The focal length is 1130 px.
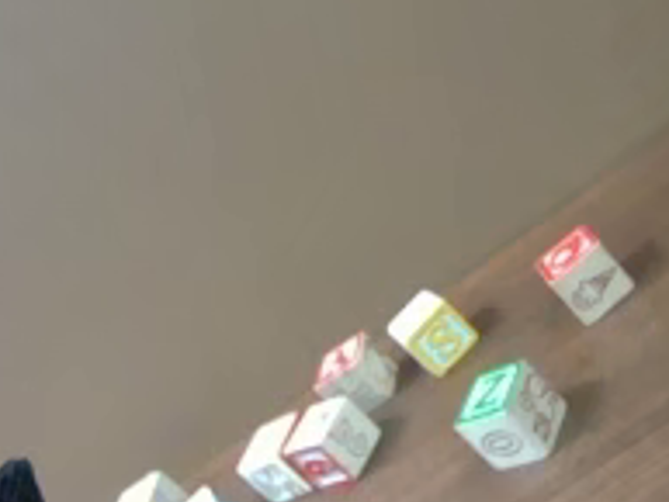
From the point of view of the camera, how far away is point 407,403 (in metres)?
0.589

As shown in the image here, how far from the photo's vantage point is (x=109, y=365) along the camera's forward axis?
2.335ft

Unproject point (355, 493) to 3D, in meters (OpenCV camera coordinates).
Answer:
(0.013, 0.114, 0.561)

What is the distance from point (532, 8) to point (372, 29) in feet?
0.281

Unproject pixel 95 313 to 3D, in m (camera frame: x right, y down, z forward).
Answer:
(-0.130, 0.033, 0.696)

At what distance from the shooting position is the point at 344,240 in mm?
660

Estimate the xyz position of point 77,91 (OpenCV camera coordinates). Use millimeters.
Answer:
(-131, -86, 634)

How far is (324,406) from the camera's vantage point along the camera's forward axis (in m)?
0.587

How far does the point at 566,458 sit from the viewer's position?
1.473ft

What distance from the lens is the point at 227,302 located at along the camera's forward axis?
68.6 centimetres

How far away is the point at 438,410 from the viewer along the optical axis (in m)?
0.560

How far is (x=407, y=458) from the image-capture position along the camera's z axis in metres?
0.546

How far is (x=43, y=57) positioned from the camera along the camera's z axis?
0.627 meters
